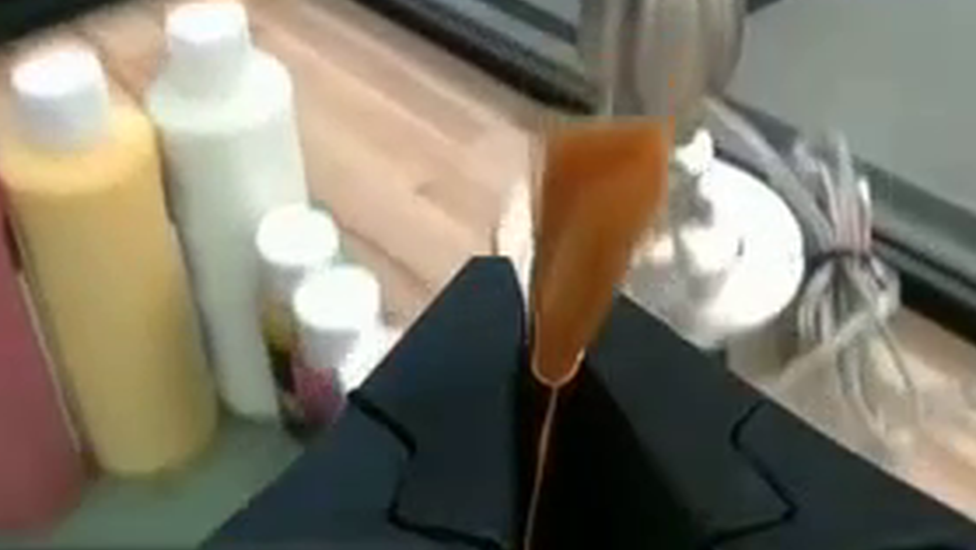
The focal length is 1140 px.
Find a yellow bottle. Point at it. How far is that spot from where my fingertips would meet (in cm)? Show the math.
Where the fingertips would meet: at (549, 312), depth ≈ 10.9 cm
Yellow bottle: at (82, 176), depth ≈ 34.6 cm
Forward = object depth − fingertip depth = 34.6 − 10.9 = 23.7 cm
Right of the fingertips ≈ -11.9 cm
Down from the fingertips ≈ -0.1 cm
Total distance = √(forward² + right² + down²) = √(23.7² + (-11.9)² + (-0.1)²) = 26.5 cm
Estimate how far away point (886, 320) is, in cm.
43.0
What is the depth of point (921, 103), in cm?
216.9
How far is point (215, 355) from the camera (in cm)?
41.7
